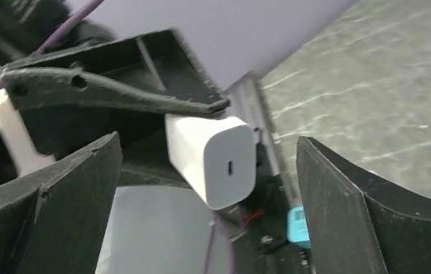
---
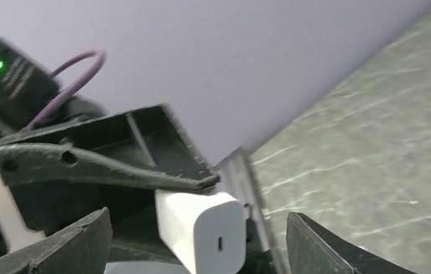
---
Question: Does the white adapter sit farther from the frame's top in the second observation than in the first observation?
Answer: Yes

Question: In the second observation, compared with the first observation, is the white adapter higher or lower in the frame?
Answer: Lower

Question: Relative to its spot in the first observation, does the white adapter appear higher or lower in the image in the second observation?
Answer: Lower

